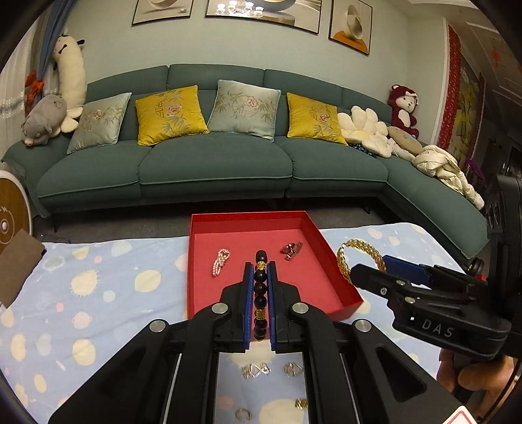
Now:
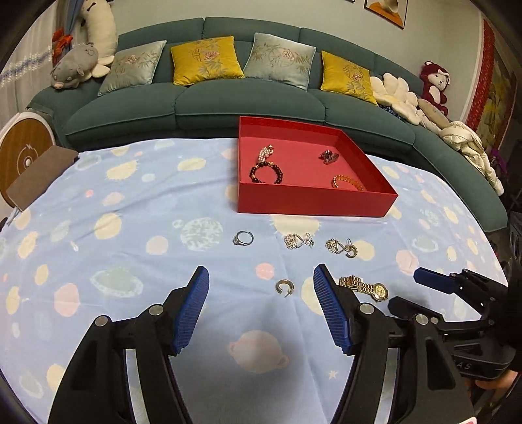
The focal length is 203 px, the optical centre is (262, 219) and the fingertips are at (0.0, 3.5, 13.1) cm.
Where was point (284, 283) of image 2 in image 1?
[243, 411]
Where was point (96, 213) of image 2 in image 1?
[70, 335]
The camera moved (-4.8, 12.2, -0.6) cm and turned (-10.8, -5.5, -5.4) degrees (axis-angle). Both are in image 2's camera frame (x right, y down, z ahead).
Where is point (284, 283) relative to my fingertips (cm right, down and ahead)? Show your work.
Same point in image 1: (243, 411)
Lens distortion: too large to triangulate
Depth by eye ≈ 19.9 cm
Right of the camera ≈ 2.3 cm
Down from the camera ≈ 6.5 cm
From the fingertips = (right, down, depth) − fingertips = (2.3, 6.5, 19.9) − (0.0, 3.5, 13.1) = (2.3, 3.0, 6.8) cm
Between the fingers? no
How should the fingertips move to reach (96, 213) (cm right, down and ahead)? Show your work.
Same point in image 1: (70, 335)
Lens distortion: too large to triangulate
Depth by eye ≈ 22.2 cm
Right of the camera ≈ -24.1 cm
Down from the camera ≈ -0.9 cm
From the fingertips = (right, down, depth) − fingertips = (-24.1, -0.9, 22.2) − (0.0, 3.5, 13.1) = (-24.1, -4.4, 9.1) cm
Between the fingers? no
